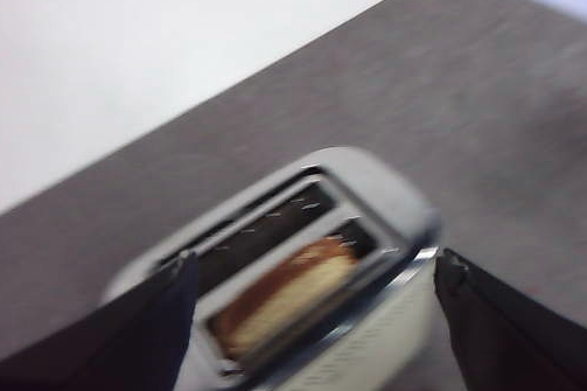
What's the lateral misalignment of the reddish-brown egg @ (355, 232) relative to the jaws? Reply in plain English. No reddish-brown egg in view, so I can't say.
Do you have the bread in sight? yep
